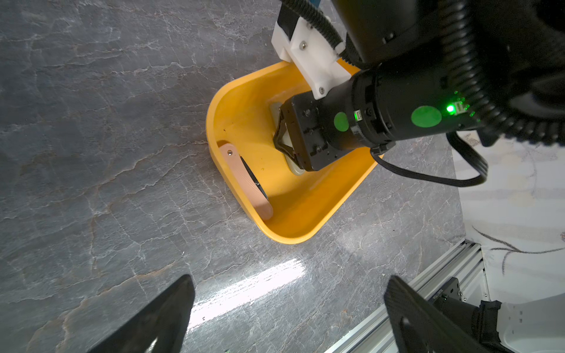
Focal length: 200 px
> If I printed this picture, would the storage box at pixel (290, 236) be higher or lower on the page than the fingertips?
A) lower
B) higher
B
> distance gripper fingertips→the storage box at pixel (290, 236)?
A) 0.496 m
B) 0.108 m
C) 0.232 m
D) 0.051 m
B
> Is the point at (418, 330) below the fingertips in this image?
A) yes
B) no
A
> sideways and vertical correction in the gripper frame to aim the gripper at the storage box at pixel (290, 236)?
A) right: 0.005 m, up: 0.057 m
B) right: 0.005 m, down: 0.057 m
B
